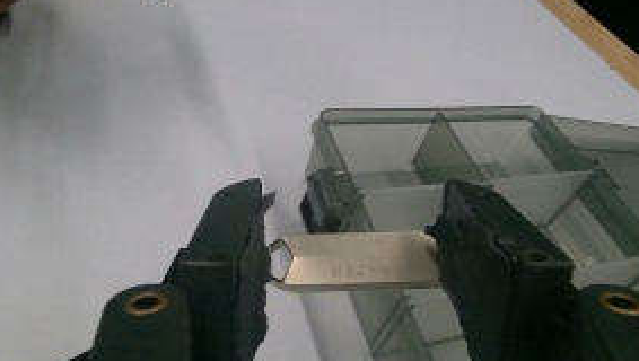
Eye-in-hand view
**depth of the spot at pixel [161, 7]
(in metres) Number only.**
0.327

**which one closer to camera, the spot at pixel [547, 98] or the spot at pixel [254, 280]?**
spot at pixel [254, 280]

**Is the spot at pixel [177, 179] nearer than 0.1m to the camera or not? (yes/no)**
No

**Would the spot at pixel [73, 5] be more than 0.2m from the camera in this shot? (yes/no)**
Yes

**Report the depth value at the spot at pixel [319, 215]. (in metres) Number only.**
0.204

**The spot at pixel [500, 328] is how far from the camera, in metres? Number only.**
0.073

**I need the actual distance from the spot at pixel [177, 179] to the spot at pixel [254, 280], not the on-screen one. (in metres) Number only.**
0.162

